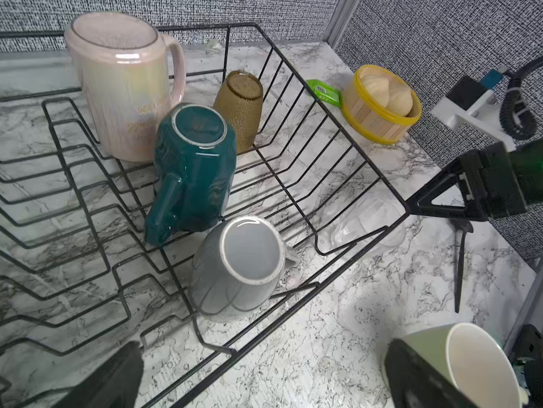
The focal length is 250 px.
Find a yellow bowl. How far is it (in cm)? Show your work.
Pixel: (375, 122)
Edge pixels: (352, 80), (406, 130)
Apparent span = √((406 − 352)² + (130 − 80)²) = 74 px
Physical span ≈ 13.9 cm
Distance from the camera = focal length × physical span ÷ apparent span = 250 × 13.9 ÷ 74 = 47.0 cm
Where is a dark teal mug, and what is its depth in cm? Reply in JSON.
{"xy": [196, 142], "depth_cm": 20.1}
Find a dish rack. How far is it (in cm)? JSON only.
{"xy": [299, 164], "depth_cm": 41.5}
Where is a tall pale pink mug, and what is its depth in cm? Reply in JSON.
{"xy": [117, 48], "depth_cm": 21.2}
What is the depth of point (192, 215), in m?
0.253
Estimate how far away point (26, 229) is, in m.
0.251
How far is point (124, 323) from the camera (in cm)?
24.2
